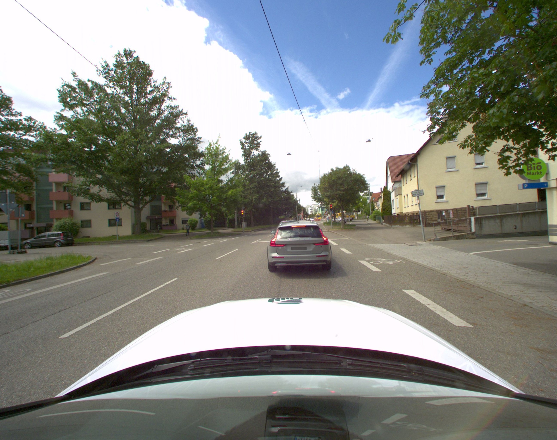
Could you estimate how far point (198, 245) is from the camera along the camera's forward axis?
15.3 m

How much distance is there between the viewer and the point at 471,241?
35.4ft

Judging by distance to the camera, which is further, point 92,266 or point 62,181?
point 62,181

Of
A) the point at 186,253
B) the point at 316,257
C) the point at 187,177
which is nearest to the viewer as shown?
the point at 316,257

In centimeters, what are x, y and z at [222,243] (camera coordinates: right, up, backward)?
(-463, -190, -1605)

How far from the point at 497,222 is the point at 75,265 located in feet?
72.3

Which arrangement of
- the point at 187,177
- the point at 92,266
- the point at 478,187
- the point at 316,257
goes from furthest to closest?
the point at 187,177, the point at 478,187, the point at 92,266, the point at 316,257

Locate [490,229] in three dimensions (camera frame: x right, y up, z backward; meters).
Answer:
(12.36, -0.61, -12.40)

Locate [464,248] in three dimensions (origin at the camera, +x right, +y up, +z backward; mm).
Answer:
(7971, -1265, -9111)

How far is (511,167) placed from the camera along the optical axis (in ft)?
18.2

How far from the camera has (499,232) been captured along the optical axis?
1251 centimetres

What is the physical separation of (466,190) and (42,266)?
101 ft

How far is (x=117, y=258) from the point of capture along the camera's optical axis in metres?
10.8

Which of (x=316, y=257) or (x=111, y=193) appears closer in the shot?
(x=316, y=257)

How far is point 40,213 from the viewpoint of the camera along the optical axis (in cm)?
3166

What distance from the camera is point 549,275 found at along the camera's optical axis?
5205 millimetres

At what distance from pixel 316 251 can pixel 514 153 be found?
5851 millimetres

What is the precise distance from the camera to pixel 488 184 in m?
20.4

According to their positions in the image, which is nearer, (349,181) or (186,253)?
(186,253)

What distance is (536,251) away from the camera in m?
7.83

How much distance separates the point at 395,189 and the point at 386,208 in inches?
201

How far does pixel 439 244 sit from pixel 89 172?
33.1 meters

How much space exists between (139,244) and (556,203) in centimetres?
2723
